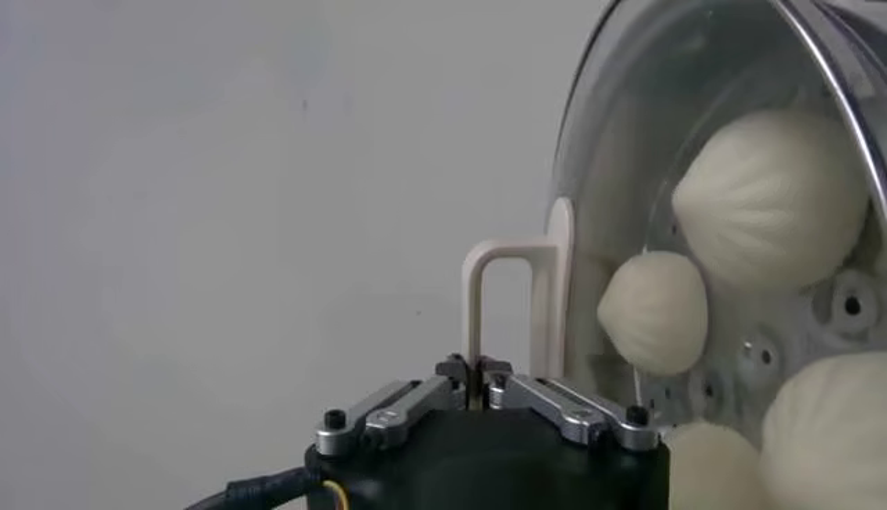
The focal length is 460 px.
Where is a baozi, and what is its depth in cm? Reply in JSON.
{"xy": [654, 306], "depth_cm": 26.4}
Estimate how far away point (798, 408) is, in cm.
14.5
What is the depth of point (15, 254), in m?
0.521
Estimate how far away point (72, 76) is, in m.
0.492
